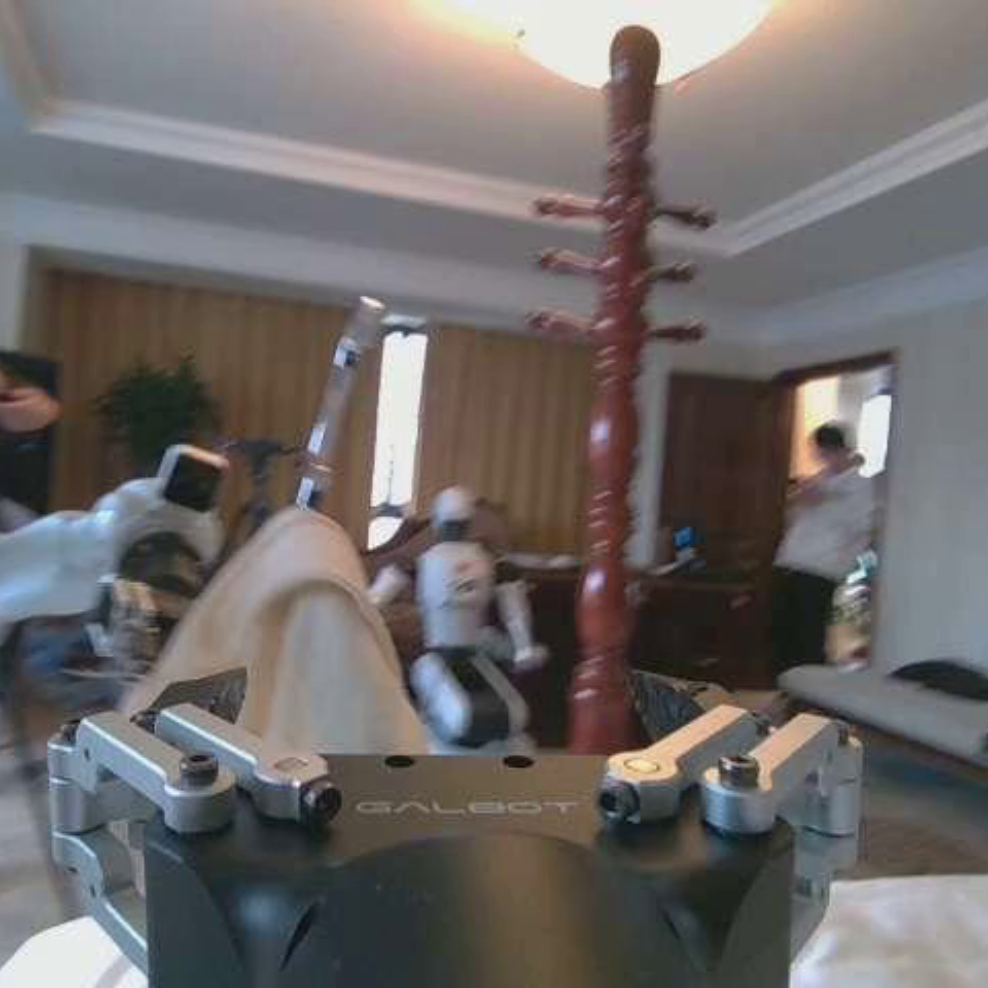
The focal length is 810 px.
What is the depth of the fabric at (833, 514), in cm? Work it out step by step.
Physical size ≈ 57.9 cm
Opposite edges: (817, 572), (846, 471)
Size in the image = √((846 - 817)² + (572 - 471)²) = 105 px
Distance from the camera = focal length · physical size / size in the image = 810 · 57.9 / 105 = 446.7 cm
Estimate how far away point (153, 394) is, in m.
4.523
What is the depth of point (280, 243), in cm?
459.6
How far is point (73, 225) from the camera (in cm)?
430.0
